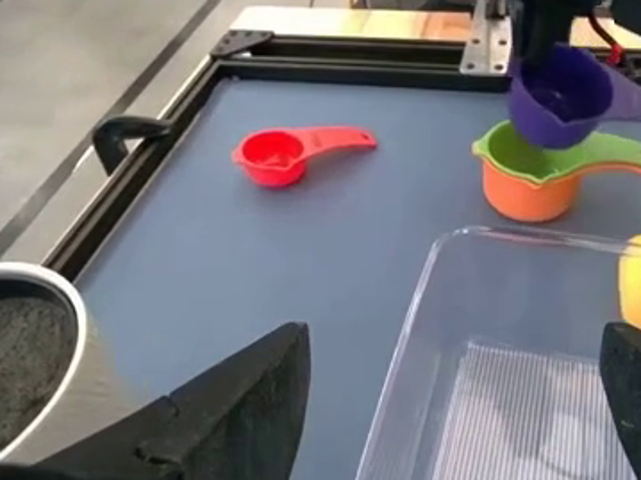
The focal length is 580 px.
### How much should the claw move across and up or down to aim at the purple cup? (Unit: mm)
107 millimetres to the right, then 17 millimetres up

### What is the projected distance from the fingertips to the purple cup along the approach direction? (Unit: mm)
~327 millimetres

